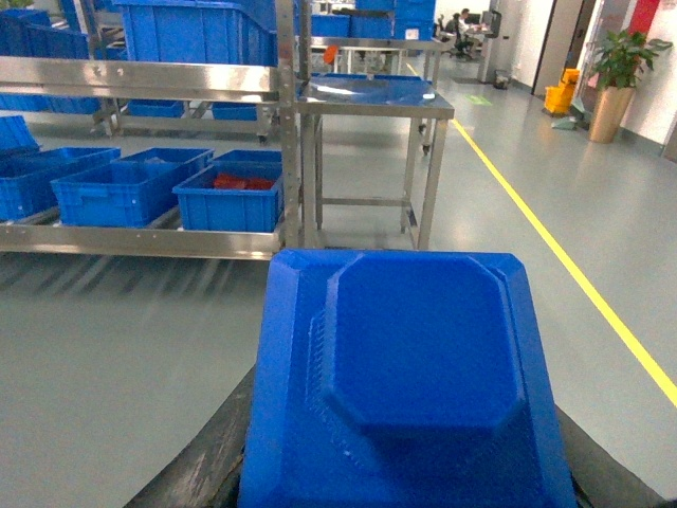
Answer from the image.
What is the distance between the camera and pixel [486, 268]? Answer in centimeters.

7.2cm

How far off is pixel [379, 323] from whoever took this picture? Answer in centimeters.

6.5cm

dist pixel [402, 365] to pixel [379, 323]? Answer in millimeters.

7mm

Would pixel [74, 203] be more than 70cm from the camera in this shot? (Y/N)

Y

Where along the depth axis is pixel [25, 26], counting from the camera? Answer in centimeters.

156.9cm

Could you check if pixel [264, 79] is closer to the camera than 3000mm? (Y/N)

Y

